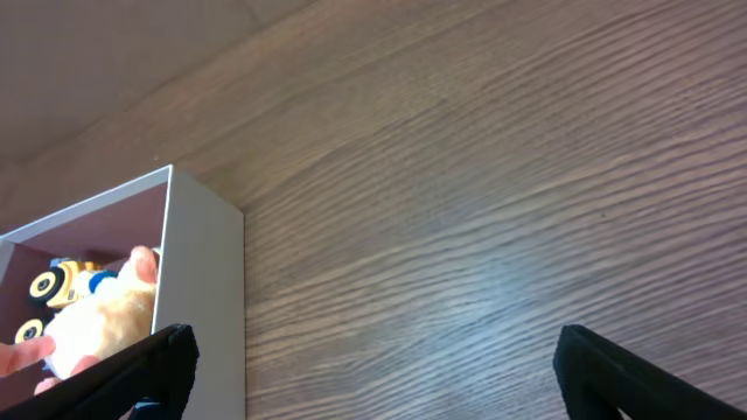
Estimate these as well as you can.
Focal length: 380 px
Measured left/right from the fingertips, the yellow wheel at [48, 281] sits 28.7 cm to the left.
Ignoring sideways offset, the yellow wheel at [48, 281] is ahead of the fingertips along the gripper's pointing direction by 20.1 cm.
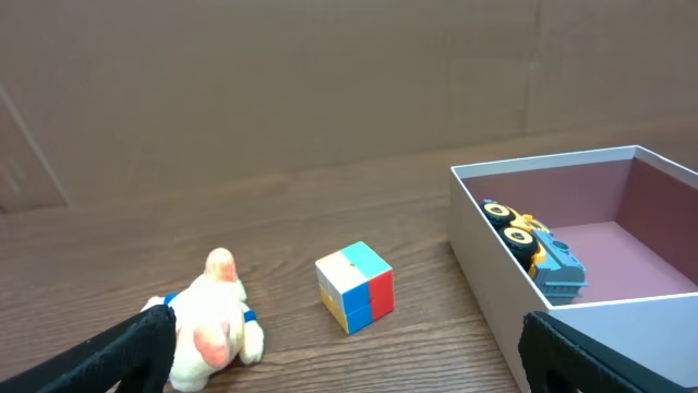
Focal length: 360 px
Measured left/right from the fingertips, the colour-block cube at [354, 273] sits 0.5 cm to the right.
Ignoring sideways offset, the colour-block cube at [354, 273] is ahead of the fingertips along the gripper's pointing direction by 16.3 cm.
